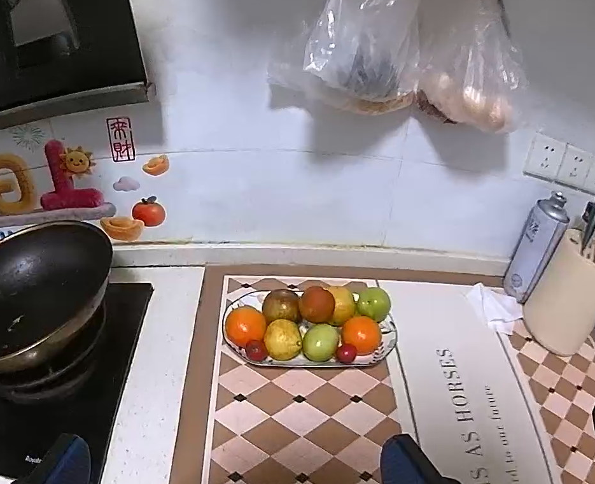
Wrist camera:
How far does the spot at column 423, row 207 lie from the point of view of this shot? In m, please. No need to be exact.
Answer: ~0.71 metres
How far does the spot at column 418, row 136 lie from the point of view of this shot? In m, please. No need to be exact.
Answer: ~0.63 metres
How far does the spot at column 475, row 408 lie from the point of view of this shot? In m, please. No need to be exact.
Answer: ~0.52 metres
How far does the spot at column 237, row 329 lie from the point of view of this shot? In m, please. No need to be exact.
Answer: ~0.54 metres
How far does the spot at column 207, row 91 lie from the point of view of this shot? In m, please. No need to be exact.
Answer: ~0.56 metres
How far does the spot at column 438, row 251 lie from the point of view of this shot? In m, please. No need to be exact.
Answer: ~0.77 metres
